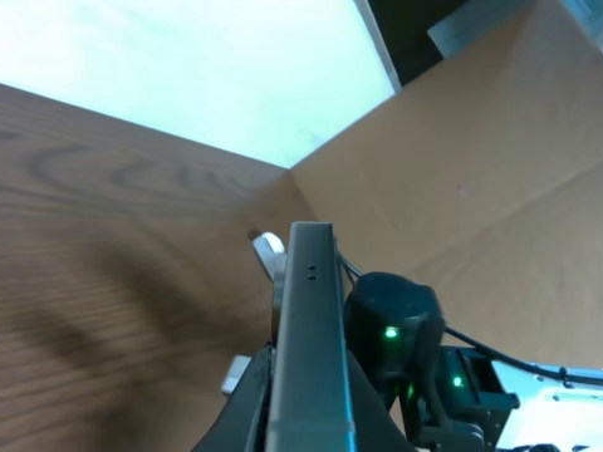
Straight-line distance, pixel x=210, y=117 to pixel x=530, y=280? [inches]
about 31.1 in
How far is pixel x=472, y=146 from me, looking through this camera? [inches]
about 38.9 in
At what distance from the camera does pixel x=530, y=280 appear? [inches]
about 36.5 in
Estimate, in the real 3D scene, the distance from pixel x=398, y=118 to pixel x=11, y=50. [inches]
about 34.0 in
